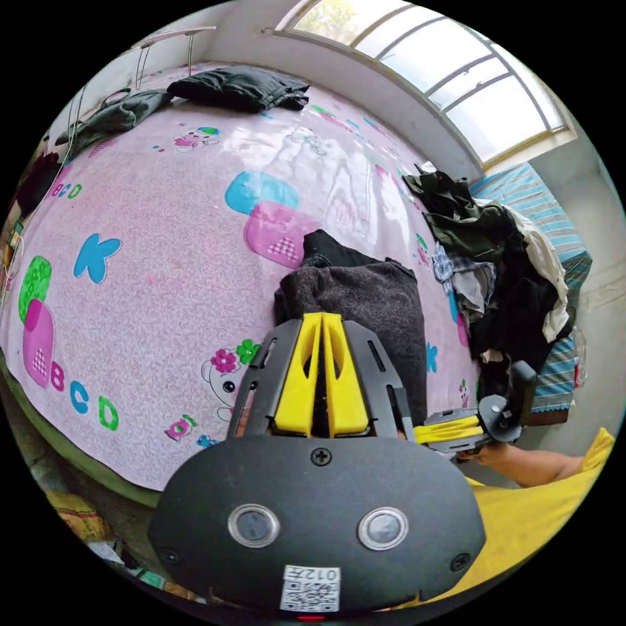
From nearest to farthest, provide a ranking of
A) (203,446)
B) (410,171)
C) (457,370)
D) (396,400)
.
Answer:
(396,400) → (203,446) → (457,370) → (410,171)

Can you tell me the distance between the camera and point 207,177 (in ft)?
0.620

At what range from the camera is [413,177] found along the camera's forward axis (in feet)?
1.746

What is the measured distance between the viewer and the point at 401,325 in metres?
0.213

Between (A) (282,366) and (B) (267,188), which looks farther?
(B) (267,188)

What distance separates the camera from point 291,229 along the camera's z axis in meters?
0.235

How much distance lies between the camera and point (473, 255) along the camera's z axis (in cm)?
44.4

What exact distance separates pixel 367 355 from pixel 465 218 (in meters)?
0.786

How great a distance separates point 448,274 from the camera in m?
0.436

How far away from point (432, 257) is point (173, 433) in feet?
2.036

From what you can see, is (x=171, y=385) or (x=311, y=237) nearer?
(x=171, y=385)

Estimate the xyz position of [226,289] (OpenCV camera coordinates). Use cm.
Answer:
(-9.5, -3.1, 18.1)

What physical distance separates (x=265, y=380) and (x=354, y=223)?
1.010 feet

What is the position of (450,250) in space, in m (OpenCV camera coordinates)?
(0.444, -0.222, 0.483)

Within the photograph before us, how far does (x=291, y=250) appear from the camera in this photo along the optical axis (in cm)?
22.8

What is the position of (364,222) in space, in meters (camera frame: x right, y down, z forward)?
(0.093, -0.181, 0.314)

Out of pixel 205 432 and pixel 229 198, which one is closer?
pixel 205 432

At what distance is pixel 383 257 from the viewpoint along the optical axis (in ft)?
1.012

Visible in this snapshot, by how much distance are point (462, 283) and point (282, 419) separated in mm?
625

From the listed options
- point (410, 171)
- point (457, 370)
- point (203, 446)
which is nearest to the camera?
point (203, 446)

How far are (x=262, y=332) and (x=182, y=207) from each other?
0.625 ft

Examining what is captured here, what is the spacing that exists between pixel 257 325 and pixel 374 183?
0.485 m

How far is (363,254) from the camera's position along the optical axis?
25.8cm
